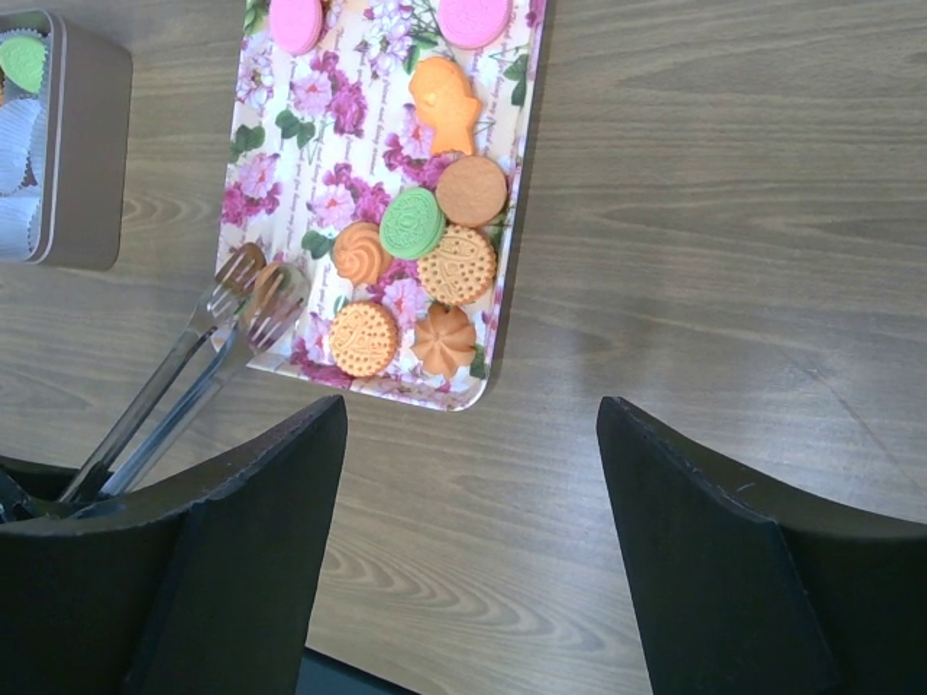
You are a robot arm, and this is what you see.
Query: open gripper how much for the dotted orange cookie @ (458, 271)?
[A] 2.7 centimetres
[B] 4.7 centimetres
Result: B
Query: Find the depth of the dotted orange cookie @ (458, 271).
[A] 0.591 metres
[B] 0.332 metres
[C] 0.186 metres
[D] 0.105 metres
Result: B
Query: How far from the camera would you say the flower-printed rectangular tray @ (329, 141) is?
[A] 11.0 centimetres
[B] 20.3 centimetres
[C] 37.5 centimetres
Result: C
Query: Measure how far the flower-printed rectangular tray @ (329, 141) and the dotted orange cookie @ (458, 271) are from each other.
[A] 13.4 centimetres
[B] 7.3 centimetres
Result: A
